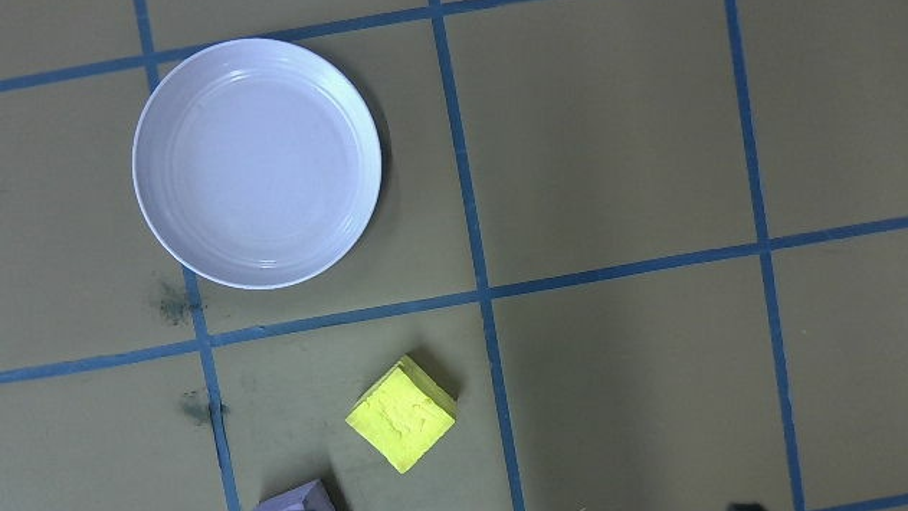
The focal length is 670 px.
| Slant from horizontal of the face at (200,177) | 6° |
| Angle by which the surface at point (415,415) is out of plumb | 87° |
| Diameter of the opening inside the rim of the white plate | 7 inches |
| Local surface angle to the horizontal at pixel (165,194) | 29° |
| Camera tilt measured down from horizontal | 89° |
